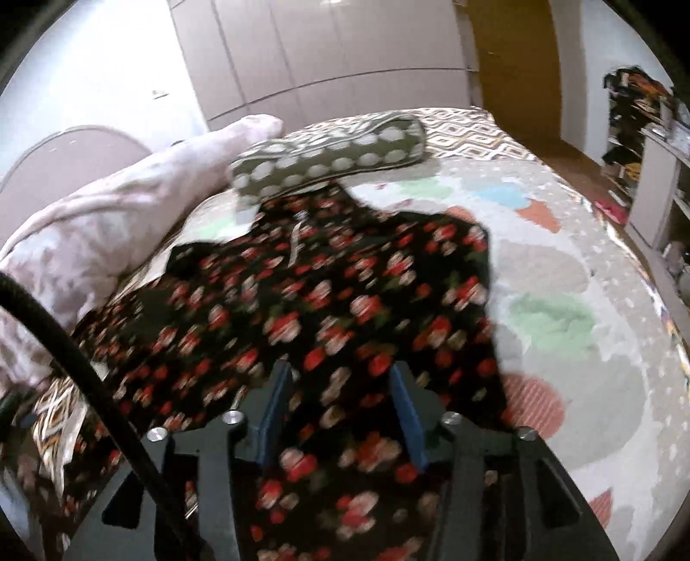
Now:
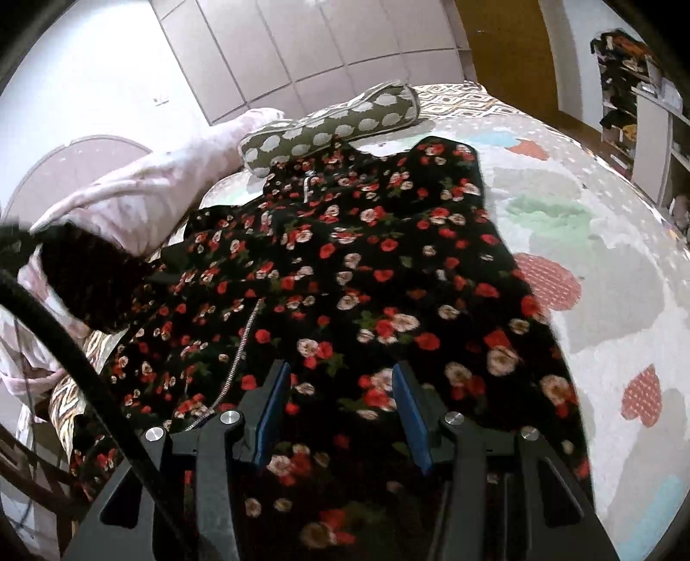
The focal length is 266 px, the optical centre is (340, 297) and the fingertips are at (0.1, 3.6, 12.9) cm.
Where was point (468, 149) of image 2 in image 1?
[480, 233]
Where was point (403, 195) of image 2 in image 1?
[403, 290]
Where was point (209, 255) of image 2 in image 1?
[189, 314]
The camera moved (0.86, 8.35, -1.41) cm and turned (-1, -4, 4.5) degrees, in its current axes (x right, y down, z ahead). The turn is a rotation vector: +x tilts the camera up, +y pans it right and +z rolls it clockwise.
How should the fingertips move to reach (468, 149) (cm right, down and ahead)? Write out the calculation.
In image 1: (480, 233)
Lens distortion: too large to triangulate
Estimated depth ≈ 23.0 cm
Right of the camera ≈ 13.8 cm
Down from the camera ≈ -16.0 cm
Offset = (right, down, depth) - fingertips = (13.8, -16.0, 23.0) - (0.1, 3.6, 12.9) = (13.7, -19.6, 10.1) cm
Between the fingers? no
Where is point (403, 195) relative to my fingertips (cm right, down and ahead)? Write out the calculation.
In image 1: (403, 290)
Lens distortion: too large to triangulate
Estimated depth ≈ 24.2 cm
Right of the camera ≈ 6.2 cm
Down from the camera ≈ -10.0 cm
Offset = (right, down, depth) - fingertips = (6.2, -10.0, 24.2) - (0.1, 3.6, 12.9) = (6.1, -13.6, 11.3) cm
Between the fingers? no
